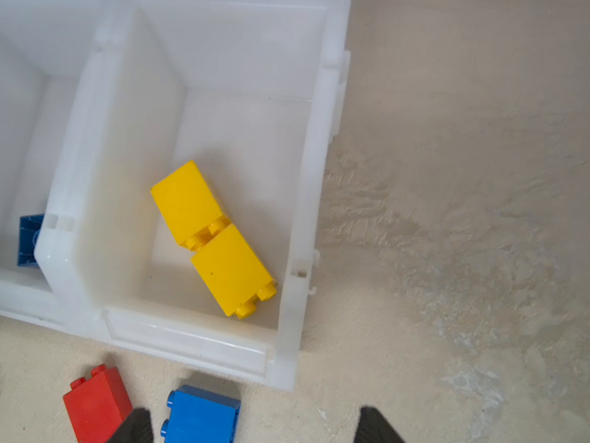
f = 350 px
[request] Which way to the blue lego at 199,429 from the tool tip, left or right?
[reply] left
[request] Which direction and how far sideways to align the fingertips with the yellow brick at 237,279 in cm?
[reply] 0.7 left
[request] if the hand moves 3 centimeters straight ahead, does it still fall short of the blue lego at 199,429
[reply] Yes.
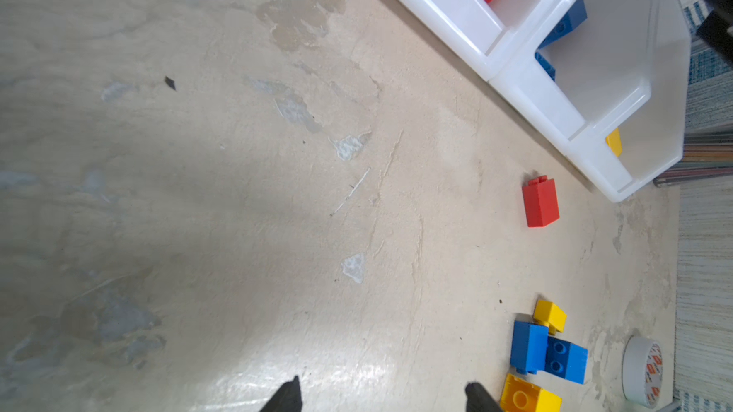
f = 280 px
[request] Which way to the blue lego at 567,356 from the tool tip, left or right?
[reply] right
[request] Which direction and how far sideways to align the fingertips with the blue brick at 528,344 in cm?
[reply] 13.3 right
[request] if the hand moves 20 centimeters straight ahead, does it still fall short of the blue lego at 567,356
[reply] No.
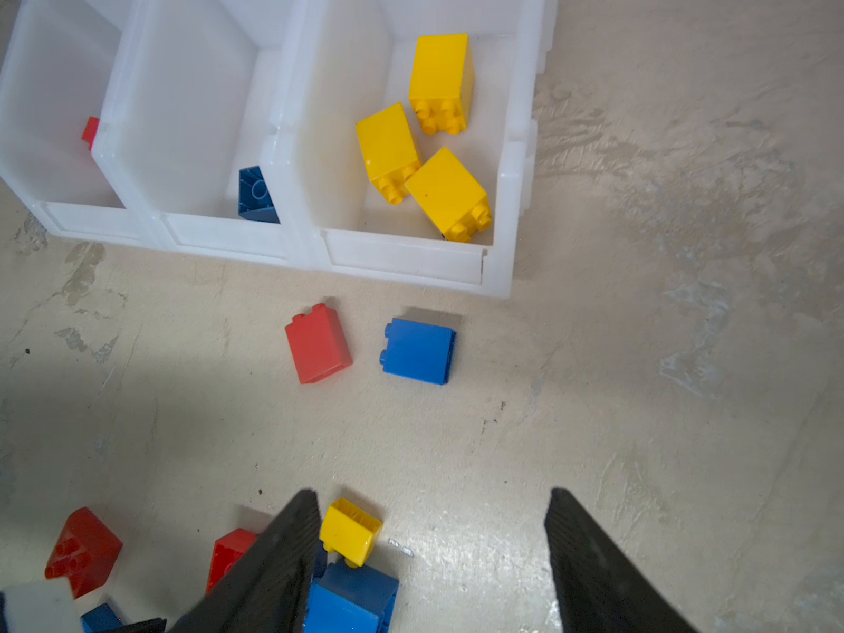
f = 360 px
[request] Which way to the blue brick at 257,209 from the tool tip, left or right?
[reply] left
[request] Which direction and how far sideways to align the fingertips with the yellow brick at 444,62 in cm?
[reply] 1.0 right
[request] if the hand moves 5 centimeters straight ahead, does it still fall short of the blue lego at 415,357
[reply] Yes.
